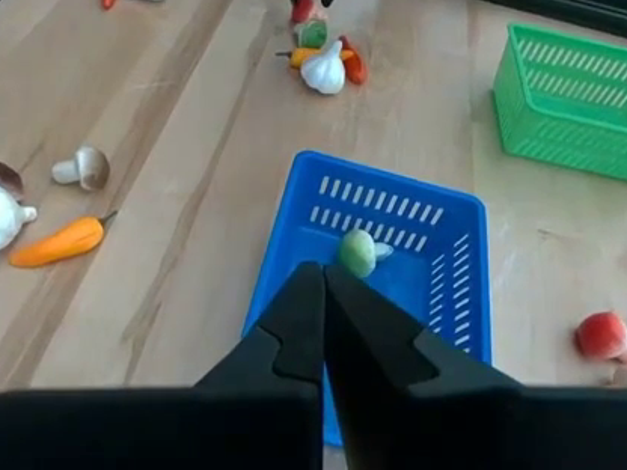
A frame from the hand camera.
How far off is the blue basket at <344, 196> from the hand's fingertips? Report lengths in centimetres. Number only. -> 19.3
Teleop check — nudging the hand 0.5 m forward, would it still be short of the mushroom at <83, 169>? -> no
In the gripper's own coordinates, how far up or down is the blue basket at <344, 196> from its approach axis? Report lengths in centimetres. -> down by 4.6
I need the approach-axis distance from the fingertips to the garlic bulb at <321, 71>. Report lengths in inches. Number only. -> 12.0
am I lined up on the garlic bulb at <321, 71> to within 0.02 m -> no
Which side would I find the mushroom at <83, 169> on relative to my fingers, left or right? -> left
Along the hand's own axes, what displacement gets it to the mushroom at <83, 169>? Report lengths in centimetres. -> left by 12.8 / down by 3.1 / forward by 19.2
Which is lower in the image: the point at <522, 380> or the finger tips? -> the point at <522, 380>
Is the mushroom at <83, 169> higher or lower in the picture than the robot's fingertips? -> higher
